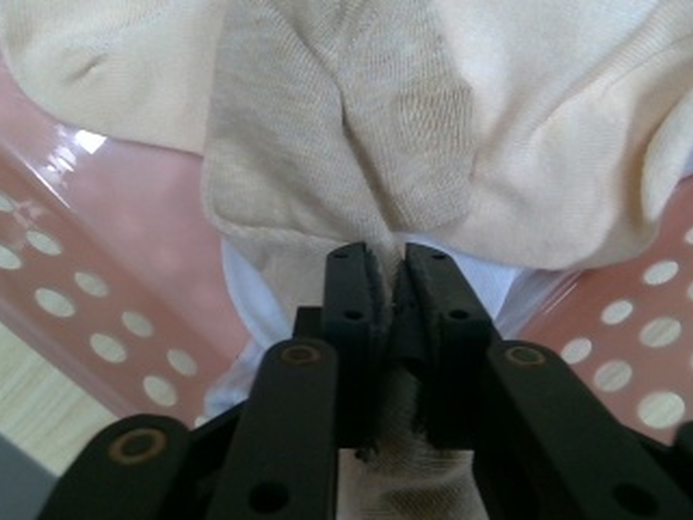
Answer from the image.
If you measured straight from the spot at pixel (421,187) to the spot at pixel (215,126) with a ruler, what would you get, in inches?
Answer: approx. 2.0 inches
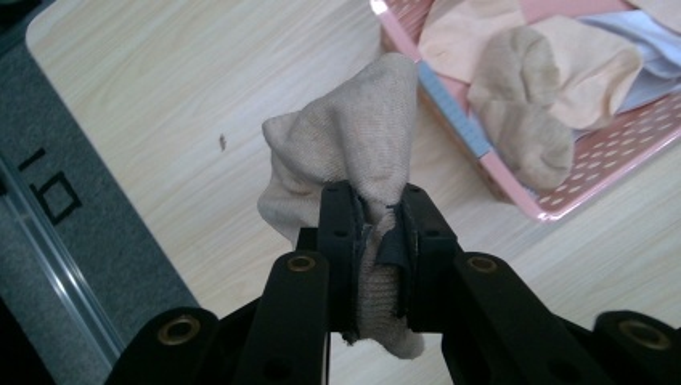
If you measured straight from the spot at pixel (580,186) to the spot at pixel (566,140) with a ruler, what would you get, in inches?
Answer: approx. 1.4 inches
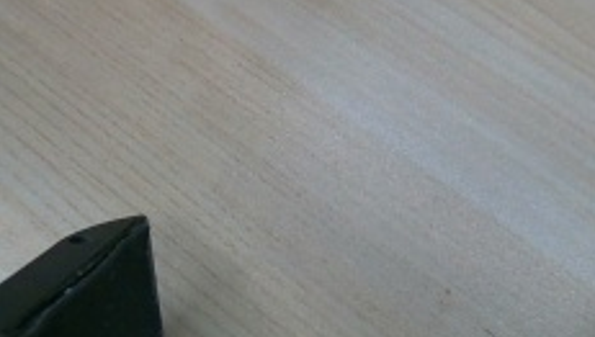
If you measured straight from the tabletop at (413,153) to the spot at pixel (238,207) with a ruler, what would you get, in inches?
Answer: approx. 1.6 inches
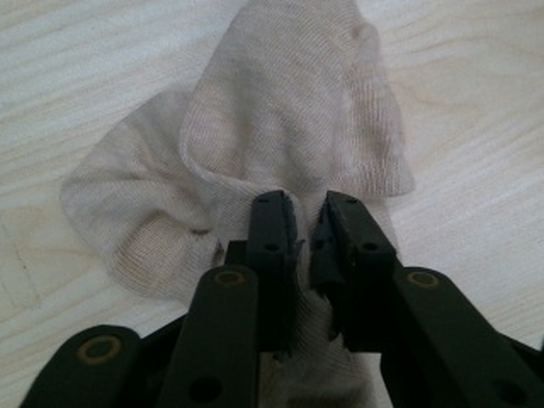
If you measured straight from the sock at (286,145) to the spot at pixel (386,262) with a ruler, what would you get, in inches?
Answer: approx. 1.5 inches
